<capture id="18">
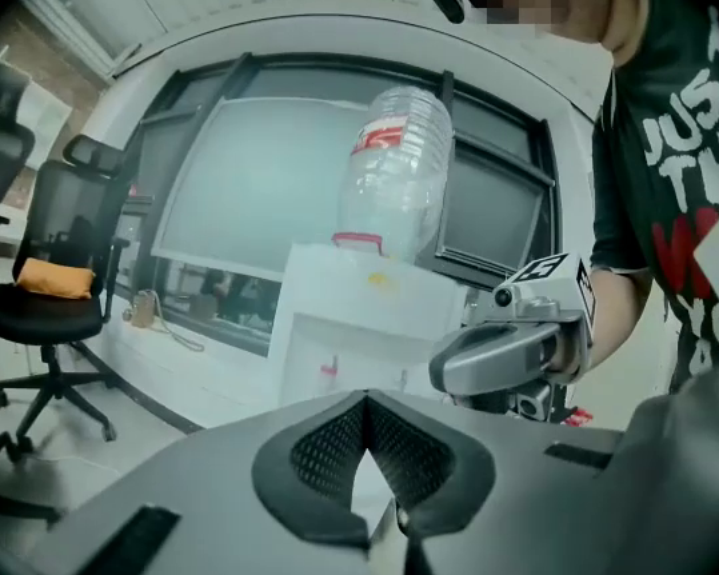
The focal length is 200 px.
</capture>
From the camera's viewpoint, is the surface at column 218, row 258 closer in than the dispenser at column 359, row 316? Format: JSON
{"estimate": false}

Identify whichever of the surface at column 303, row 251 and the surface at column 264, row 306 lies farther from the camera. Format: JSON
{"estimate": "surface at column 264, row 306"}

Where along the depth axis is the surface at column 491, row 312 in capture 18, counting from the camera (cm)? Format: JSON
{"estimate_cm": 18.9}

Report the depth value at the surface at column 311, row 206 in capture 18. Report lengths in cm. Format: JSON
{"estimate_cm": 104.3}

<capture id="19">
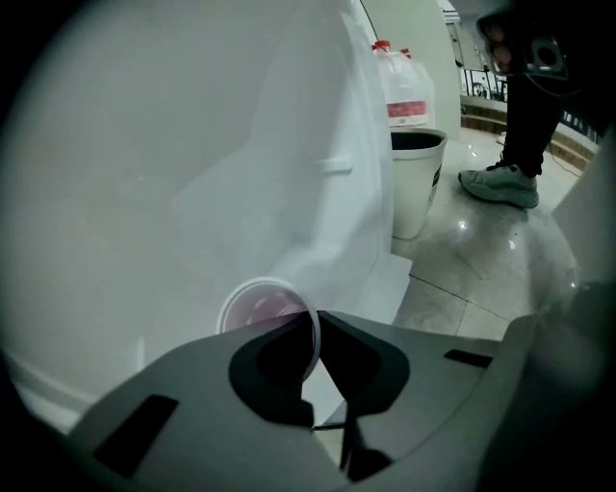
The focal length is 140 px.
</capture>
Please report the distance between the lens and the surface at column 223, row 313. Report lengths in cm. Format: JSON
{"estimate_cm": 11.3}

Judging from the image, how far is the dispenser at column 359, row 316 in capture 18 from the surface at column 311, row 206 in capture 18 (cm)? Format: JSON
{"estimate_cm": 92.8}

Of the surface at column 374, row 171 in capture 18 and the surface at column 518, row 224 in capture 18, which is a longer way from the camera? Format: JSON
{"estimate": "surface at column 518, row 224 in capture 18"}

